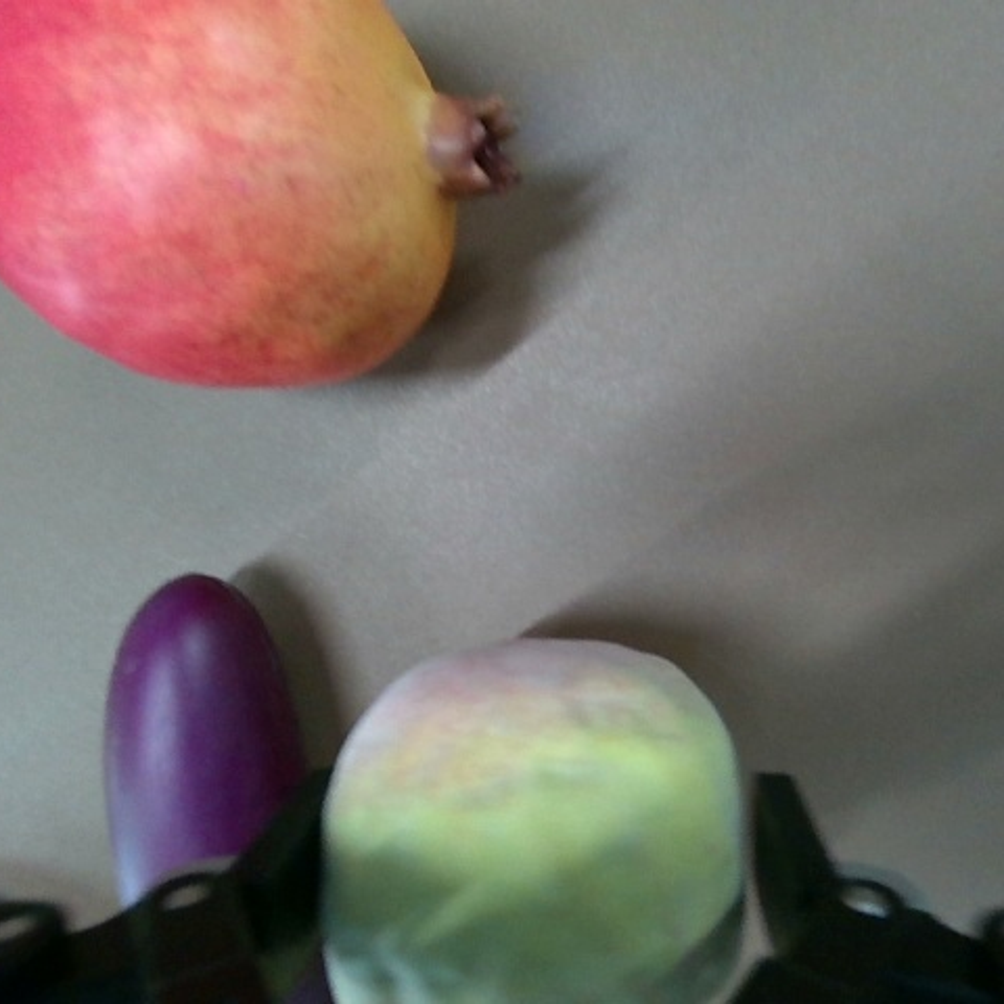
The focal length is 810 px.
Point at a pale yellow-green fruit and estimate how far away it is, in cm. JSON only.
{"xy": [534, 806], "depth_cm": 11.6}
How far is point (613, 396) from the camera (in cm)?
17.3
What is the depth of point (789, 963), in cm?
9.1
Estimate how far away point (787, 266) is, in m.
0.164
